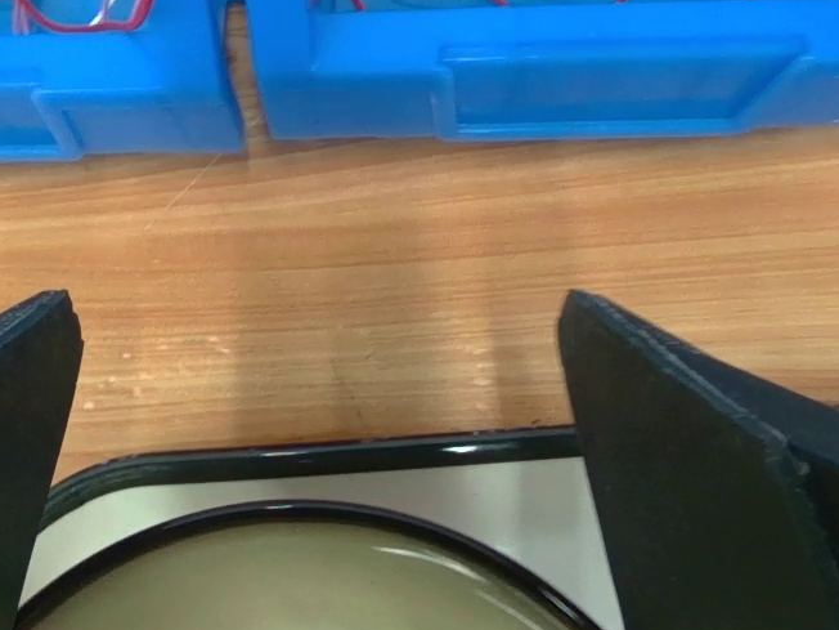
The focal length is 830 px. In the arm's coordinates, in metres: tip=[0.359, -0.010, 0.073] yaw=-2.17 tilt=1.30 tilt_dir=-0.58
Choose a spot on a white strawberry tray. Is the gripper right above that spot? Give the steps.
White strawberry tray: at (281, 460)
Going straight down, the gripper lands at: (336, 390)
Error right in the image ≈ -0.012 m
Error up in the image ≈ -0.018 m
Image right, in the arm's axes = (cos(yaw), sin(yaw)) = (cos(-2.17), sin(-2.17)) = (-0.564, -0.826)
Image up, in the arm's axes = (-sin(yaw), cos(yaw)) = (0.826, -0.564)
Move = error right · image right + error up · image up = -0.012 · (-0.564, -0.826) + (-0.018) · (0.826, -0.564) = (-0.008, 0.020) m
Goal = tip + move = (0.359, -0.010) + (-0.008, 0.020) = (0.351, 0.010) m
Length of the move = √((-0.008)² + 0.020²) = 0.022 m
Lined up (within 0.02 m)? 0.022 ≥ 0.02, so no
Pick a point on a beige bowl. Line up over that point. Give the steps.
Beige bowl: at (319, 621)
Going straight down, the gripper lands at: (336, 390)
Error right in the image ≈ 0.000 m
Error up in the image ≈ -0.050 m
Image right, in the arm's axes = (cos(yaw), sin(yaw)) = (cos(-2.17), sin(-2.17)) = (-0.564, -0.826)
Image up, in the arm's axes = (-sin(yaw), cos(yaw)) = (0.826, -0.564)
Move = error right · image right + error up · image up = 0.000 · (-0.564, -0.826) + (-0.050) · (0.826, -0.564) = (-0.041, 0.028) m
Goal = tip + move = (0.359, -0.010) + (-0.041, 0.028) = (0.318, 0.018) m
Length of the move = √((-0.041)² + 0.028²) = 0.050 m
Lined up before moving (within 0.02 m)? 0.050 ≥ 0.02, so no
